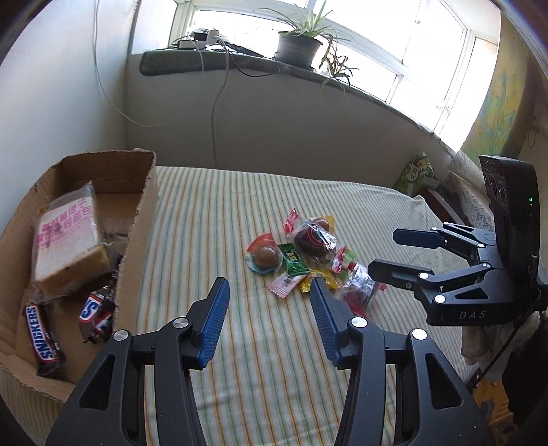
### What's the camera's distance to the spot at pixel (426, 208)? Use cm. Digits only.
43.5

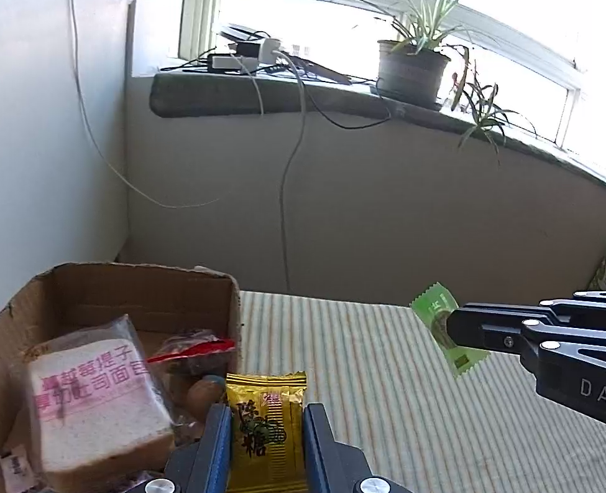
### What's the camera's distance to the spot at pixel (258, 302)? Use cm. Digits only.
36.7

